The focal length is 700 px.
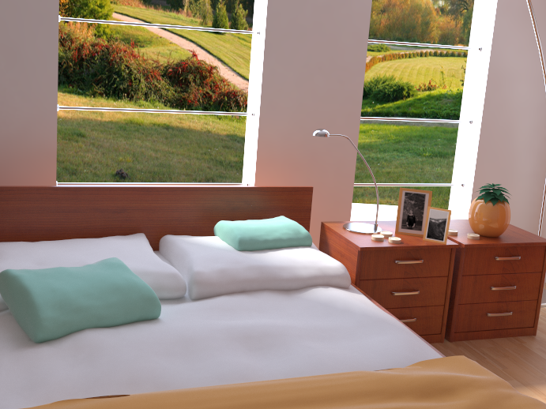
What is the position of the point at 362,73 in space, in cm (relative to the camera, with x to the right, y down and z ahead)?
(42, -62, 331)

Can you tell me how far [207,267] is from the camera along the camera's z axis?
8.01ft

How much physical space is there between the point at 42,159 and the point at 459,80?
3.51 m

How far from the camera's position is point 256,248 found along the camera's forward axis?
8.71 ft

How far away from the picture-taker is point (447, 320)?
2979 millimetres

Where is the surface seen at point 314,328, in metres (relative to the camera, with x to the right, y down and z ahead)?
(0.13, 0.39, 2.22)

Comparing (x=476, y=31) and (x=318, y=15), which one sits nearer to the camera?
(x=318, y=15)

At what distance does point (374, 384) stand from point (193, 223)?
4.42ft

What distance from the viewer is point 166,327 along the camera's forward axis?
2090mm

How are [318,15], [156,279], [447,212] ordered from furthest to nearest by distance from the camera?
[318,15] → [447,212] → [156,279]

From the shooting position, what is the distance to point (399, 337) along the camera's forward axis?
2.18 metres

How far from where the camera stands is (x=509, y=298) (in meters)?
3.02

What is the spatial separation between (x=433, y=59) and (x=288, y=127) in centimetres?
249

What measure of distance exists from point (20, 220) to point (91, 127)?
2.38m

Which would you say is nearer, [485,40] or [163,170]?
[485,40]

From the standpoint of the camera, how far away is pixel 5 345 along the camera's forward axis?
190cm

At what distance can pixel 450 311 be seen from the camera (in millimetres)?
2956

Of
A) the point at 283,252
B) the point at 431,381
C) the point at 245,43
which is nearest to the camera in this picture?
the point at 431,381

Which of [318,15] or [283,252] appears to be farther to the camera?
[318,15]

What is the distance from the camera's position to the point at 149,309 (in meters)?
2.15

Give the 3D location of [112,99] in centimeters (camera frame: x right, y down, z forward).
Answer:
(-116, -76, 498)

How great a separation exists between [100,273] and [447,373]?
1064mm

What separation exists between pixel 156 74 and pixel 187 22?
443 millimetres
